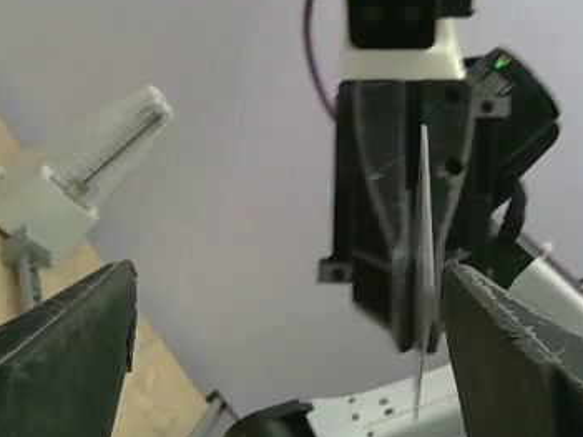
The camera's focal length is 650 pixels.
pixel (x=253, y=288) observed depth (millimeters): 835
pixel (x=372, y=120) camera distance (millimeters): 270
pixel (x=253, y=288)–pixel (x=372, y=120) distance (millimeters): 585
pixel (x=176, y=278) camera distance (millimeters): 840
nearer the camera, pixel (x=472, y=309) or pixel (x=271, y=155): pixel (x=472, y=309)
